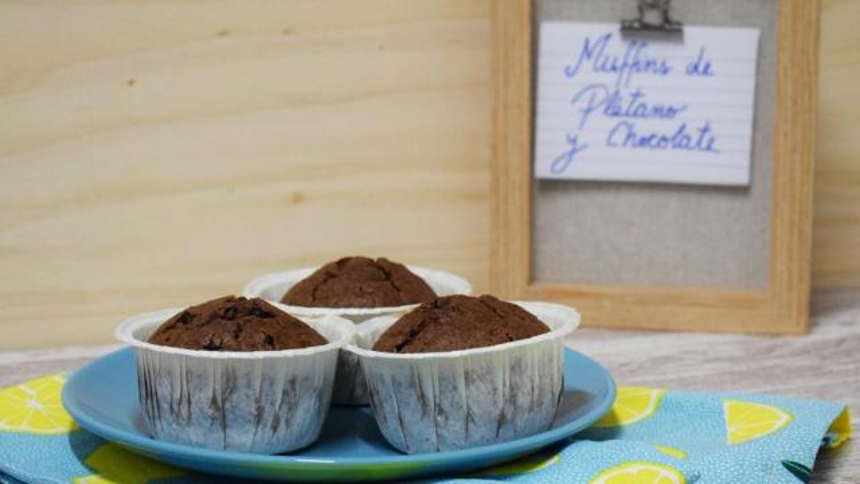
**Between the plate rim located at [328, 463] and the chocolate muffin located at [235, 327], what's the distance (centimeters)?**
Around 6.6 centimeters, point to point.

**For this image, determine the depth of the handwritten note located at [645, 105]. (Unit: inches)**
That's 32.6 inches.

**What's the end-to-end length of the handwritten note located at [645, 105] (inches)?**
Roughly 3.6 inches.

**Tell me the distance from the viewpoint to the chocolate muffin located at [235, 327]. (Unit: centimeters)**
Looks like 62.7 centimeters.

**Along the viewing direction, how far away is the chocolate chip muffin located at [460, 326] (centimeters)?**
The camera is 62.9 centimeters from the chocolate chip muffin located at [460, 326].

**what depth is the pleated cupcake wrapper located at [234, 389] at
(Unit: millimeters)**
About 613 millimeters.

